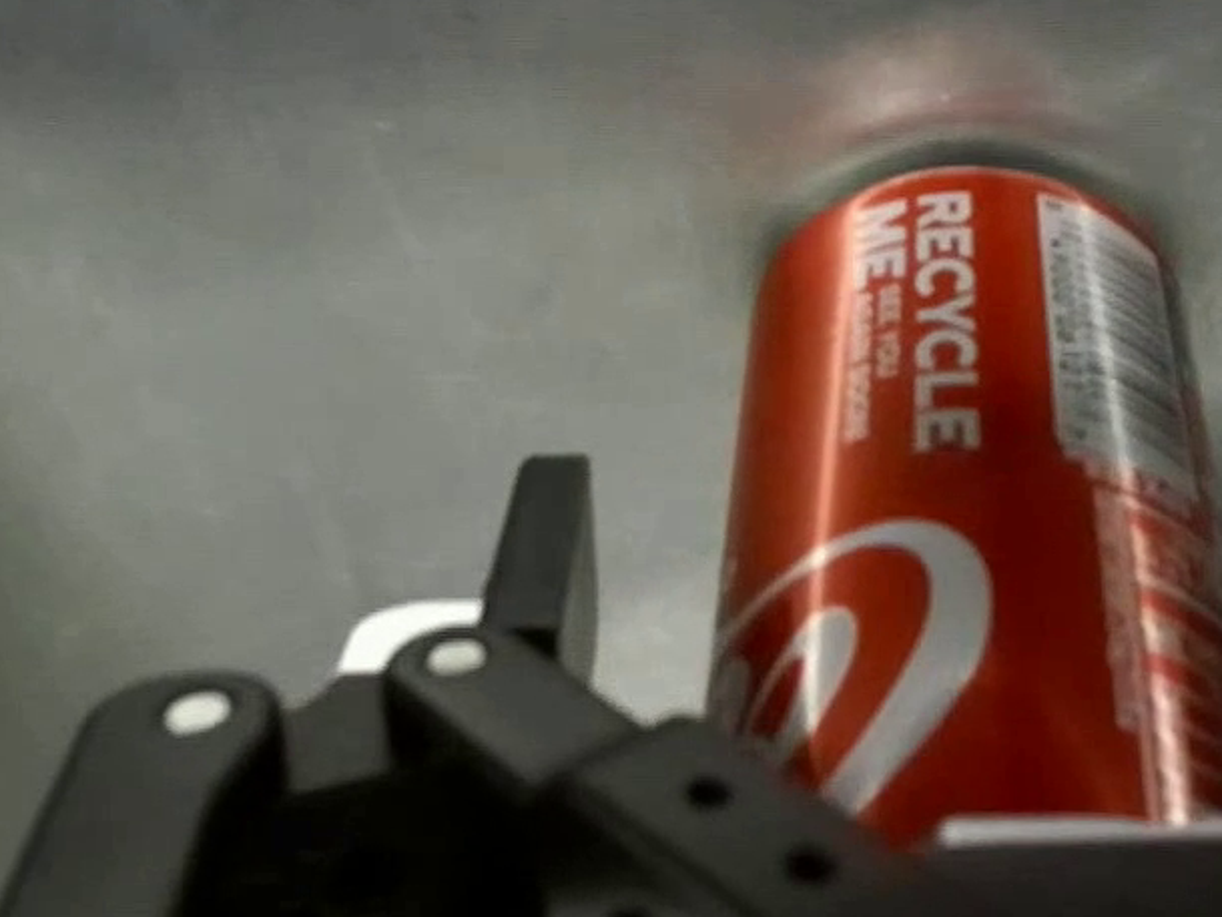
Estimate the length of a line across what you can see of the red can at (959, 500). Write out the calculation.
Physical size ≈ 5.1 cm
Edges: (727, 521), (1211, 478)
Apparent size = √((1211 - 727)² + (521 - 478)²) = 486 px
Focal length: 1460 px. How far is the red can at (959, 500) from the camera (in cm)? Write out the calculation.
Depth = focal length × physical size / apparent size = 1460 × 5.1 / 486 = 15.3 cm
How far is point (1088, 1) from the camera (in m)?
0.166
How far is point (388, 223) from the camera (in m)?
0.194
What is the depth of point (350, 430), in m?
0.221
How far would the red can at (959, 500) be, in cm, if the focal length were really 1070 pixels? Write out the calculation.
Depth = focal length × physical size / apparent size = 1070 × 5.1 / 486 = 11.2 cm
